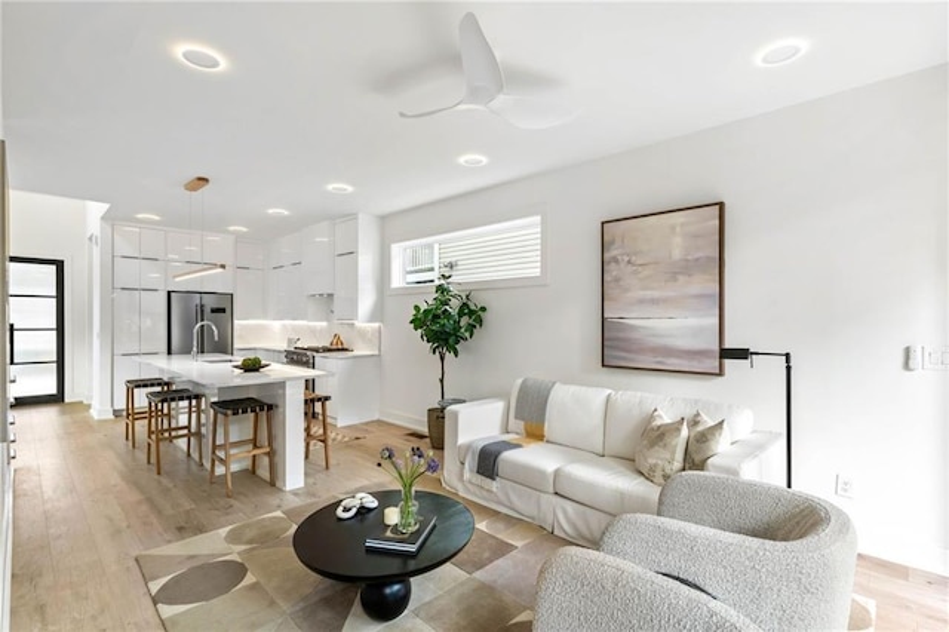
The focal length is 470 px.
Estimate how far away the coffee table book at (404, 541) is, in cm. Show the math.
Opposite edges: (364, 544), (436, 525)
Physical size ≈ 33.9 cm
Size in pixels = √((436 - 364)² + (544 - 525)²) = 74 px
Depth = focal length · physical size / size in pixels = 470 · 33.9 / 74 = 215.3 cm
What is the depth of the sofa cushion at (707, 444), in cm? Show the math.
Opposite edges: (699, 410), (699, 470)
Physical size ≈ 33.8 cm
Size in pixels = 470 - 410 = 60 px
Depth = focal length · physical size / size in pixels = 470 · 33.8 / 60 = 264.8 cm
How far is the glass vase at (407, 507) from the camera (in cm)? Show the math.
Opposite edges: (409, 486), (407, 534)
Physical size ≈ 22.6 cm
Size in pixels = √((409 - 407)² + (534 - 486)²) = 48 px
Depth = focal length · physical size / size in pixels = 470 · 22.6 / 48 = 221.3 cm
